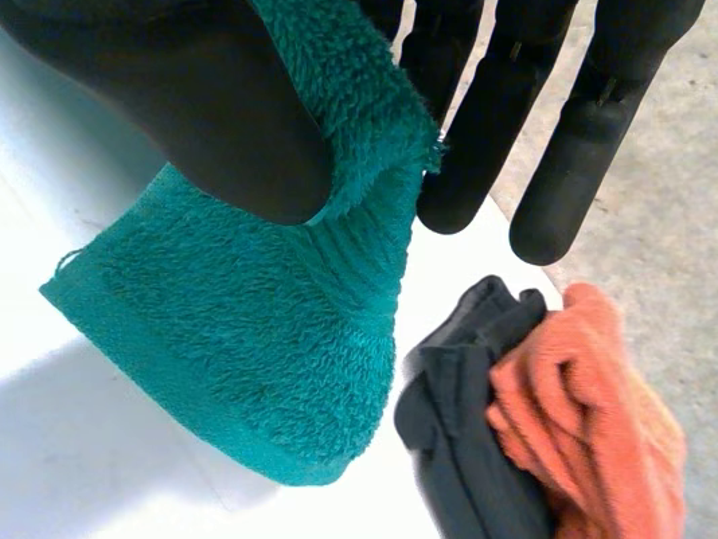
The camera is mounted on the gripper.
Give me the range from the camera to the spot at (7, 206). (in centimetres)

26.0 centimetres from the camera.

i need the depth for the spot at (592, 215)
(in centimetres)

Maybe 65.0 centimetres.

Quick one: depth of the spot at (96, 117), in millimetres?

Approximately 321 millimetres.

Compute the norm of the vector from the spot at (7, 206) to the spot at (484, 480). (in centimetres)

About 30.4 centimetres, straight-line.

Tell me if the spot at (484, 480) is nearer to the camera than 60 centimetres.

yes

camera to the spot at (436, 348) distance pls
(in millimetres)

I'd estimate 354 millimetres.

